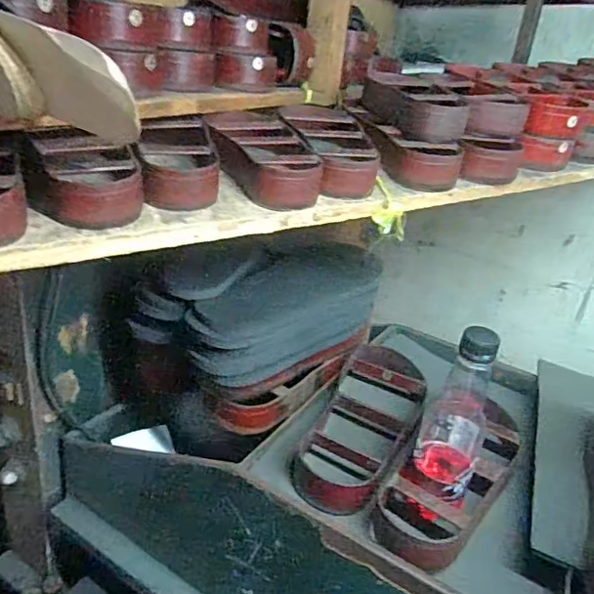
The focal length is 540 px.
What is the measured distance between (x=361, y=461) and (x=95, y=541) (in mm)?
373

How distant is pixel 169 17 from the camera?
54.3cm

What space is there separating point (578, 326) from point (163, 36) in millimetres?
1402

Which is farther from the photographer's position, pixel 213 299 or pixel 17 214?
pixel 213 299

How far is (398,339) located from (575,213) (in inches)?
35.22

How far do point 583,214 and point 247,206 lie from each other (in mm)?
1221

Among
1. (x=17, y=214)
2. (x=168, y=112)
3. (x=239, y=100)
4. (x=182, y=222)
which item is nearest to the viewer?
(x=17, y=214)

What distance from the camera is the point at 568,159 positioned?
2.250 ft

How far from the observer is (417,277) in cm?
167.9

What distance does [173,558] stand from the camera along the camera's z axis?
2.097 ft

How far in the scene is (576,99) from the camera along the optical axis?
69.1 centimetres

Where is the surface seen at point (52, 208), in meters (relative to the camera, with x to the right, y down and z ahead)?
(-0.200, -0.072, 0.444)

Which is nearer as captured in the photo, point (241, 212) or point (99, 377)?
point (241, 212)

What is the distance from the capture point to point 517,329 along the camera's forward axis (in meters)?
1.616

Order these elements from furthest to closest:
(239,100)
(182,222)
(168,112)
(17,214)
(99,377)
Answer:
(99,377) > (239,100) > (168,112) > (182,222) > (17,214)

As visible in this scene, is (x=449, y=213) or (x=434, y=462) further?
(x=449, y=213)

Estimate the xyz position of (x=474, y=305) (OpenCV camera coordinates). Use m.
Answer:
(0.542, 0.025, 1.656)

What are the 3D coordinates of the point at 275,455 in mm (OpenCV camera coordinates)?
(-23, 165, 565)

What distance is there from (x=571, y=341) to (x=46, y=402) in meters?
1.409

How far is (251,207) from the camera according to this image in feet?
1.688

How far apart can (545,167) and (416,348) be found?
30.3cm

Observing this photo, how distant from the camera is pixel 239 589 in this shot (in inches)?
22.79

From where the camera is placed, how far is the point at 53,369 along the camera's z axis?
26.03 inches
